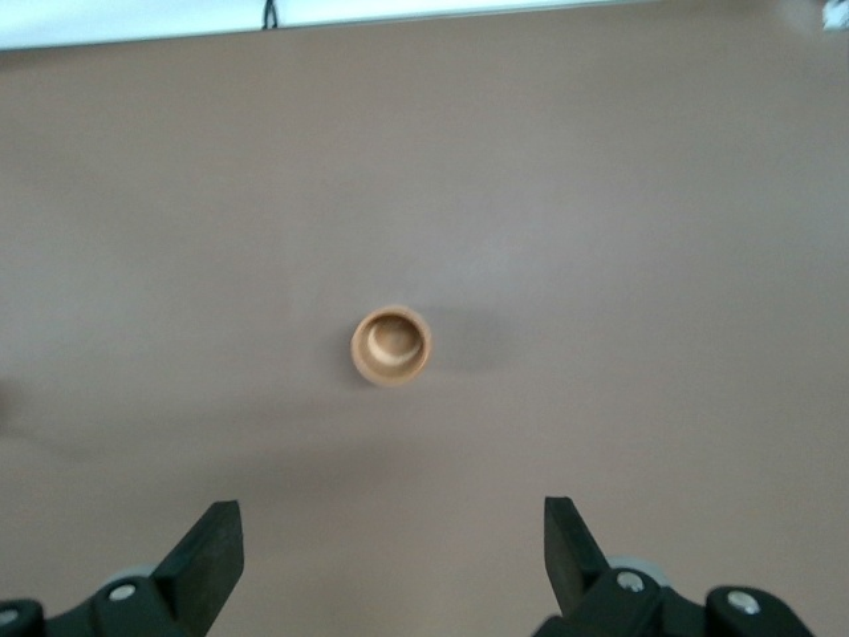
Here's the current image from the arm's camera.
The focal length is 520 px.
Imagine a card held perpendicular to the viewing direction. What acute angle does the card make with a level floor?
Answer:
3°
